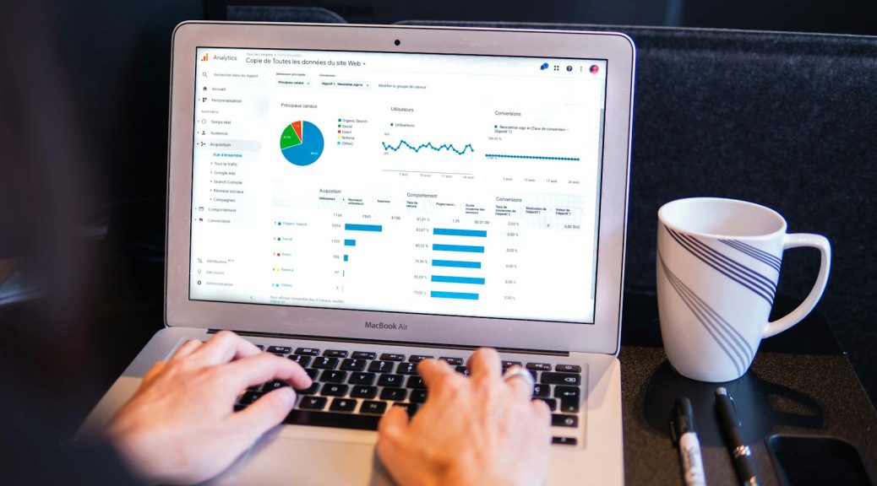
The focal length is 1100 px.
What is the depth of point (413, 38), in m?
0.77
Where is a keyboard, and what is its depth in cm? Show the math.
Position in the image: (400, 386)
Edges: (243, 391), (582, 394)
Size in the image = √((582 - 243)² + (394 - 391)²) = 339 px
Real size ≈ 22.4 cm
Distance from the camera = focal length × real size / size in the image = 1100 × 22.4 / 339 = 72.7 cm
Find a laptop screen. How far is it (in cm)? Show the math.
Position in the image: (399, 181)
Edges: (192, 175), (599, 191)
Size in the image = √((599 - 192)² + (191 - 175)²) = 407 px
Real size ≈ 28.7 cm
Distance from the camera = focal length × real size / size in the image = 1100 × 28.7 / 407 = 77.6 cm
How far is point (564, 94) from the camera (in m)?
0.76
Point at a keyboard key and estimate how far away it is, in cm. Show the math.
Position in the image: (332, 419)
Edges: (285, 417), (378, 421)
Size in the image = √((378 - 285)² + (421 - 417)²) = 93 px
Real size ≈ 5.9 cm
Distance from the camera = focal length × real size / size in the image = 1100 × 5.9 / 93 = 69.8 cm
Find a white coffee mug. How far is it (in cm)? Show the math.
Position in the image: (723, 282)
Edges: (700, 380), (743, 202)
Size in the image = √((743 - 700)² + (380 - 202)²) = 183 px
Real size ≈ 12.2 cm
Distance from the camera = focal length × real size / size in the image = 1100 × 12.2 / 183 = 73.3 cm
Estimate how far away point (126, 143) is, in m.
0.83
